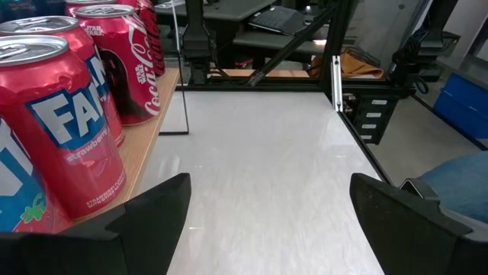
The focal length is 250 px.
### If depth keying removed only the more distant of the red Fanta can at (33, 213) and the red Coca-Cola can at (110, 23), would the red Coca-Cola can at (110, 23) disappear from the picture?
yes

### If someone said the red Fanta can at (33, 213) is farther from the camera than the red Coca-Cola can at (110, 23), would they be wrong or right?
wrong

